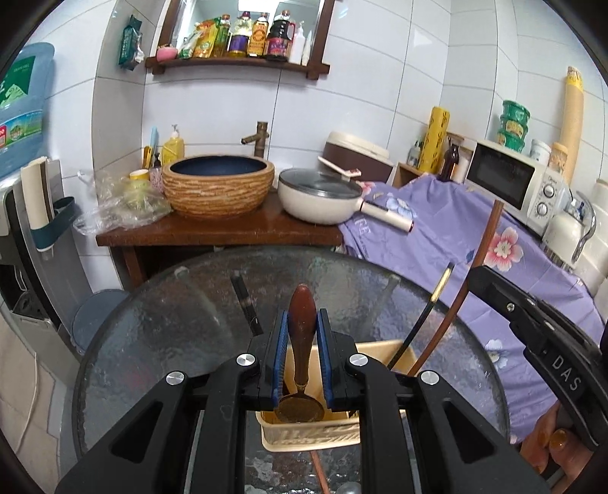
Query: What's the front-to-back distance from pixel column 459, row 312 to pixel column 216, row 160, relative to the camera? [centimeters]
Result: 25.1 centimetres
Query: What's the front-to-back distance from pixel column 466, row 311 to pixel column 375, row 198, relative to the camera? [centimeters]
Result: 19.8 centimetres
Query: depth of pixel column 282, row 230
[centimeters]
Result: 66.9 centimetres
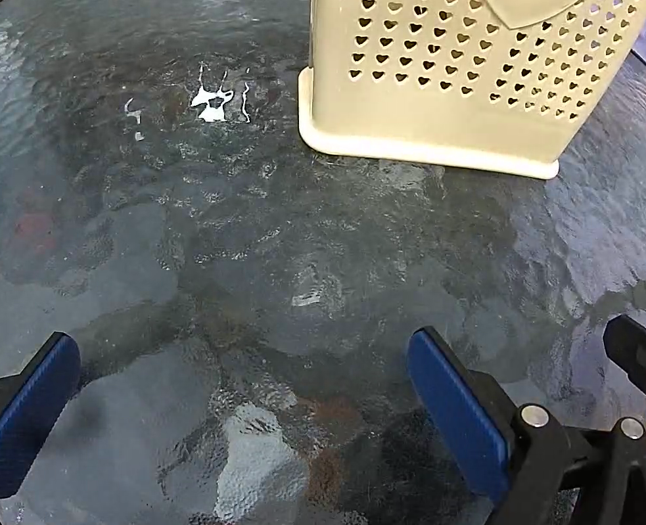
Query: What's the front-to-back distance from pixel column 12, row 222 to pixel column 539, row 123, relative to the camera? [centimeters]
Result: 2.6 centimetres
Query: depth of pixel column 436, row 336
[centimeters]
Result: 10.7 centimetres
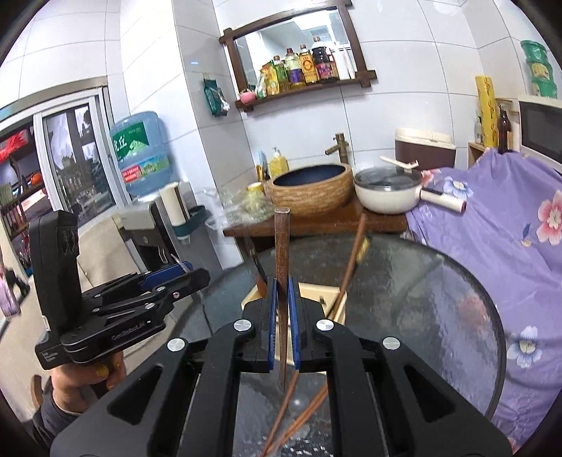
Query: What's the front-to-back distance from pixel column 337, row 334 to pixel column 139, row 129, relative to the camera? [centimeters]
Result: 65.0 centimetres
Query: depth of pixel column 195, row 63
[centimeters]
Result: 76.1 centimetres
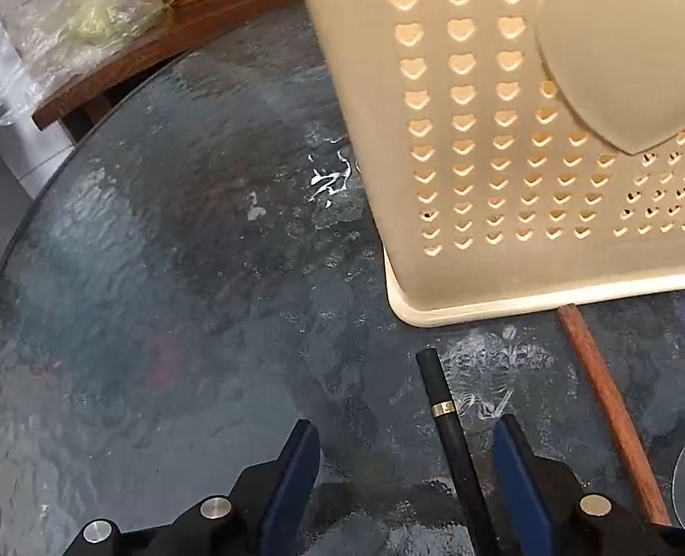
Query: depth of pixel column 643, row 328
[centimeters]
Result: 12.1 centimetres
